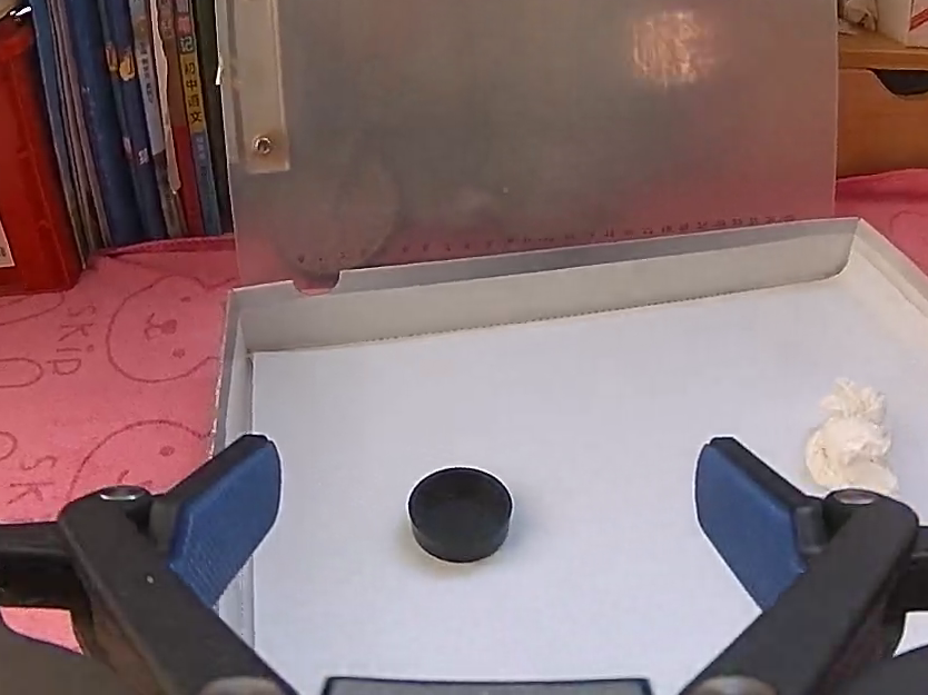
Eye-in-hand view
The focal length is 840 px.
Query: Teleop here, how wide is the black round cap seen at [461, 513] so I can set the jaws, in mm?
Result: Approx. 33 mm.
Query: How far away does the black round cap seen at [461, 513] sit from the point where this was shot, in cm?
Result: Approx. 26.2 cm.
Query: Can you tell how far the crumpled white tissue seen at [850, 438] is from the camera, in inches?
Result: Approx. 10.8 in.
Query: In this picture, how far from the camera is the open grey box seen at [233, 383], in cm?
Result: Approx. 29.7 cm.
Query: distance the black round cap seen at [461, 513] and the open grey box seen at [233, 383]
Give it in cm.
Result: Approx. 10.0 cm.
